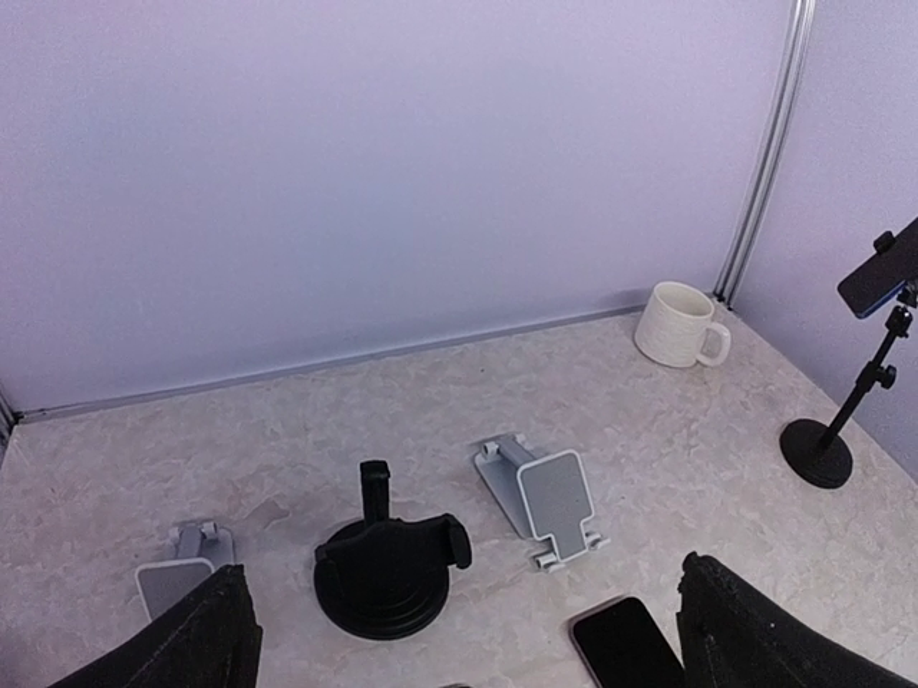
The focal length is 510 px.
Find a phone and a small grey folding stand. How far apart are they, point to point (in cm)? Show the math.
Phone: at (626, 652), depth ≈ 34.0 cm
Small grey folding stand: at (542, 493), depth ≈ 42.0 cm
Gap in the image plane ≈ 13.4 cm
Depth gap = 42.0 − 34.0 = 8.0 cm
Distance = √(gap in the image plane² + depth gap²) = √(13.4² + 8.0²) = 15.6 cm
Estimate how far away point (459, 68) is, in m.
0.488
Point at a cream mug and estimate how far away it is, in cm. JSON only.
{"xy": [677, 321], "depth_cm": 62.4}
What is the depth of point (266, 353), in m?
0.602
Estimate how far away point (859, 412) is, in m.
0.650
